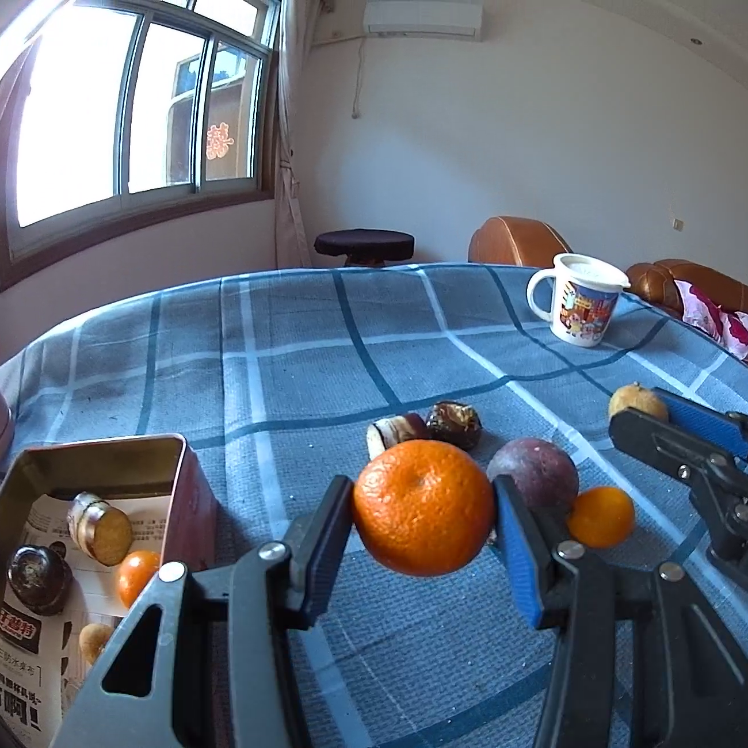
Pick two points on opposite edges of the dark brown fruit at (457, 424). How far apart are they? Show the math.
Real size ~ 3.7 cm
Edges: (429, 414), (481, 433)
Size in pixels = sqrt((481 - 429)**2 + (433 - 414)**2) = 55 px
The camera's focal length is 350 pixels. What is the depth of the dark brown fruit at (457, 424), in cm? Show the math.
Depth = focal length * real size / size in pixels = 350 * 3.7 / 55 = 23.5 cm
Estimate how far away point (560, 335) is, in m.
0.42
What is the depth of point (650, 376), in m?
0.35
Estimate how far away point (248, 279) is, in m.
0.34
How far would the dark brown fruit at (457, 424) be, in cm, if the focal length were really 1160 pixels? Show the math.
Depth = focal length * real size / size in pixels = 1160 * 3.7 / 55 = 78.0 cm
